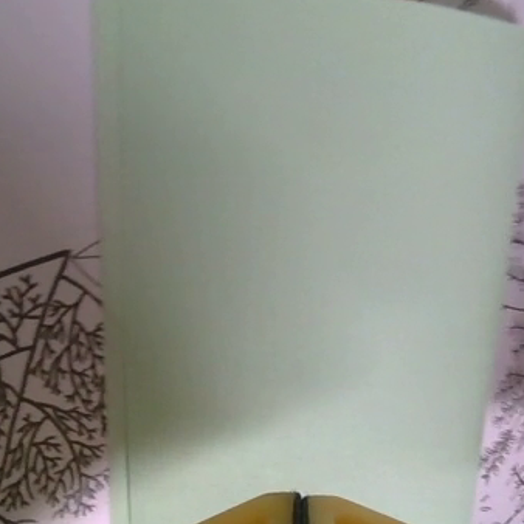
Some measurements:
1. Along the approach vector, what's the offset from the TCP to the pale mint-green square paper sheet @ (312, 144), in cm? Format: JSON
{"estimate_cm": 4.1}
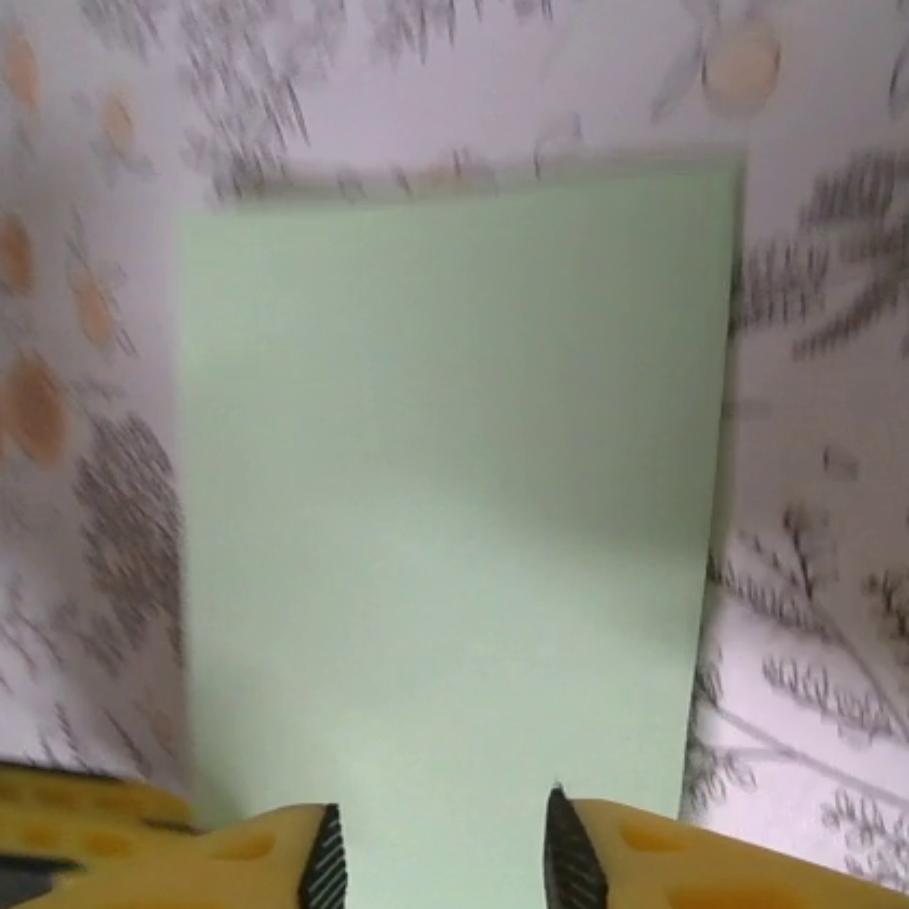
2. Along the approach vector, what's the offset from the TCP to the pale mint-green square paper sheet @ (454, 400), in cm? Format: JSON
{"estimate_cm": 6.2}
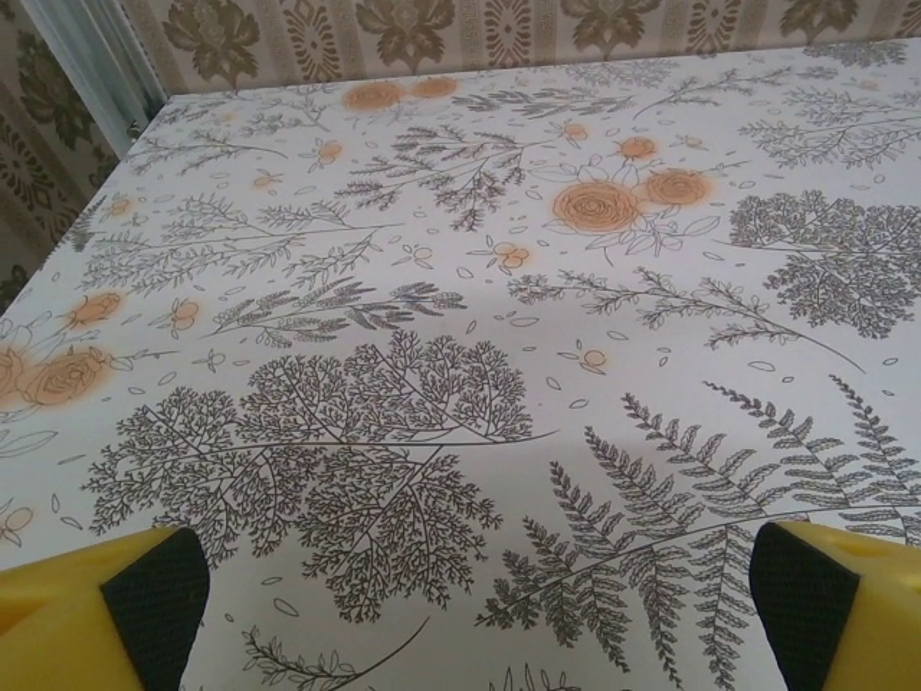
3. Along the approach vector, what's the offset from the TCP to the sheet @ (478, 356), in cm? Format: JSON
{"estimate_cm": 12.3}
